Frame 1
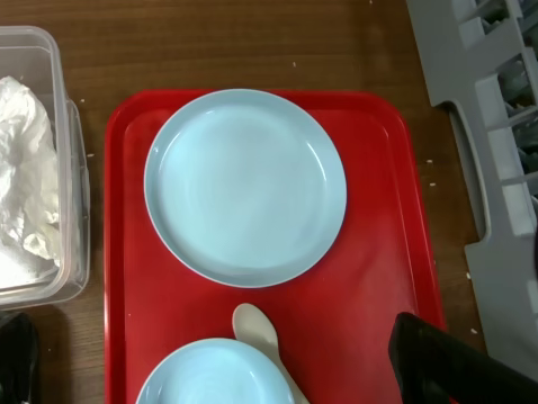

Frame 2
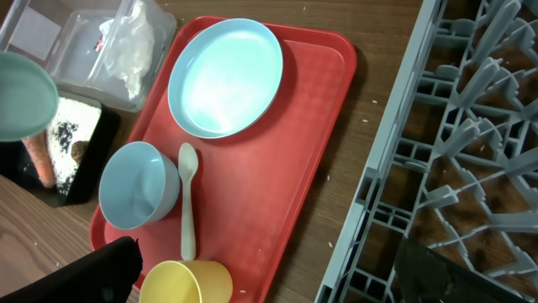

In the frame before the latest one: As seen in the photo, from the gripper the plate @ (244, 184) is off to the right.
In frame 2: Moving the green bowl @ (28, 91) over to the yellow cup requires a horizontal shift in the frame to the right.
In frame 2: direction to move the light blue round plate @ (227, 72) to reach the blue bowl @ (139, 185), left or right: left
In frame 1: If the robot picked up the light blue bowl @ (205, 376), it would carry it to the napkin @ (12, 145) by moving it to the left in the frame.
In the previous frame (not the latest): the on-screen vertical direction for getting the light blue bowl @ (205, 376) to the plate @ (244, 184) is up
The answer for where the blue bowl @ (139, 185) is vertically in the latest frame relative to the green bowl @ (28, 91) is down.
